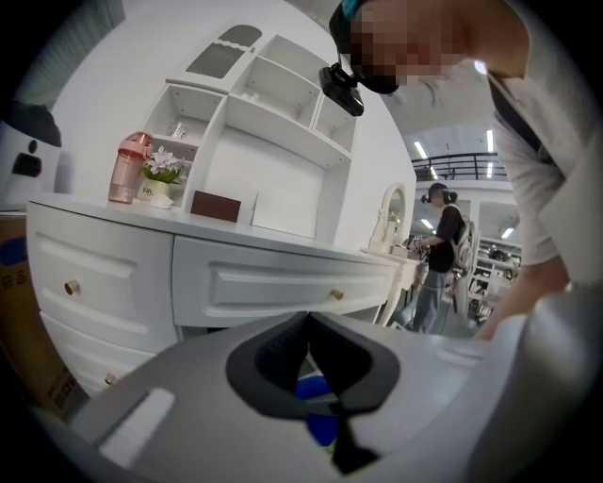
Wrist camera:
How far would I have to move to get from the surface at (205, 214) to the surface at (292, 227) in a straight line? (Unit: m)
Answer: About 0.480 m.
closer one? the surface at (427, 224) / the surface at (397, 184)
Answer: the surface at (397, 184)
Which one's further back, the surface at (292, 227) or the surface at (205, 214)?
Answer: The surface at (292, 227) is the more distant one.
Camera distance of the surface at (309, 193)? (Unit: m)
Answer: Somewhere near 0.903 m.
